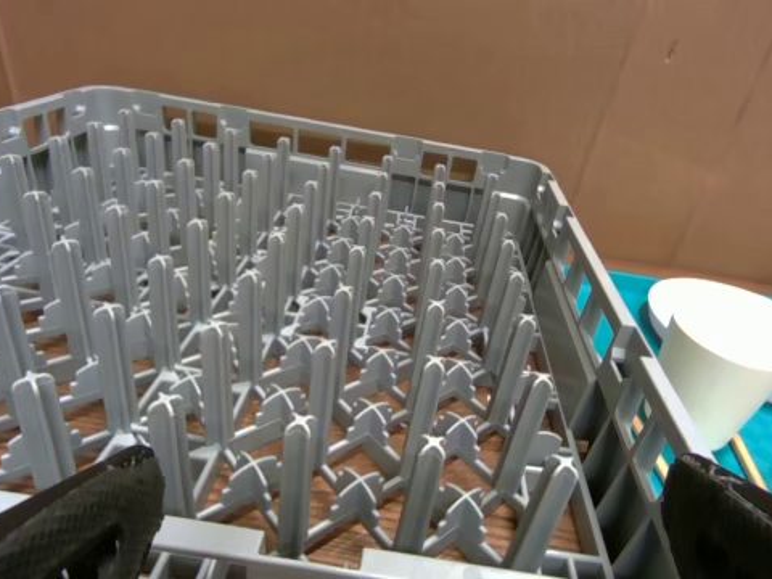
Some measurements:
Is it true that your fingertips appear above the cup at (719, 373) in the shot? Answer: no
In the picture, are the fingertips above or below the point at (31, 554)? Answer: above
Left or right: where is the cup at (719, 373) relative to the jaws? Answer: right
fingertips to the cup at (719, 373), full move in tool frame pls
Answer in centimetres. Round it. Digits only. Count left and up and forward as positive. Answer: (-18, -11, +19)
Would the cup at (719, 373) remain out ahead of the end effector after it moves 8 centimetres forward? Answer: yes
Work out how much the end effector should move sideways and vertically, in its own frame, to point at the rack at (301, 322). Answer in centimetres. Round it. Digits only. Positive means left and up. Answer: (+8, -12)
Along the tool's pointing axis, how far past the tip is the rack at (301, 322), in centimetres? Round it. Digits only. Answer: 27
